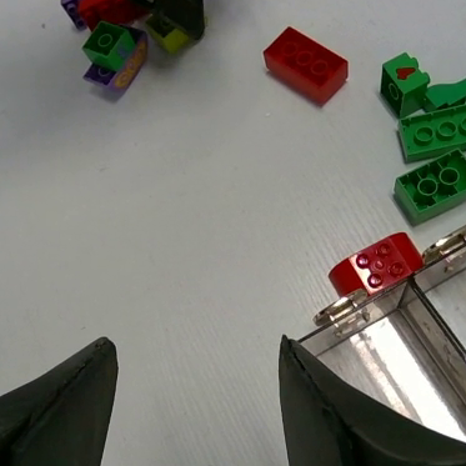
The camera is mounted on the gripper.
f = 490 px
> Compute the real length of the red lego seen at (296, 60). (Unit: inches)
~3 inches.
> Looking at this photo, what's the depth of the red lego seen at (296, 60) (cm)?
~39 centimetres.
